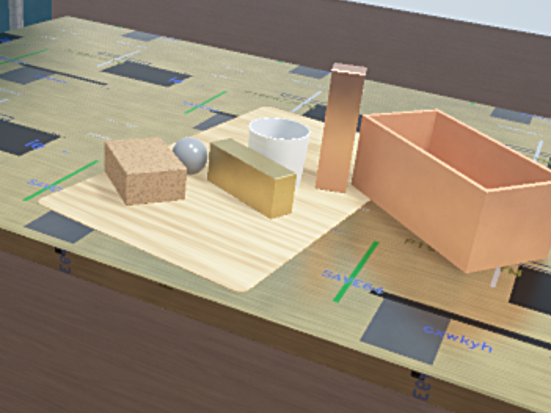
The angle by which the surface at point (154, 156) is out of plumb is 90°.
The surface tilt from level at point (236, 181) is 90°.
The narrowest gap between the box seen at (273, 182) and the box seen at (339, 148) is 2.6 in.
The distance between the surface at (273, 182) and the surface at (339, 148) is 4.4 in.
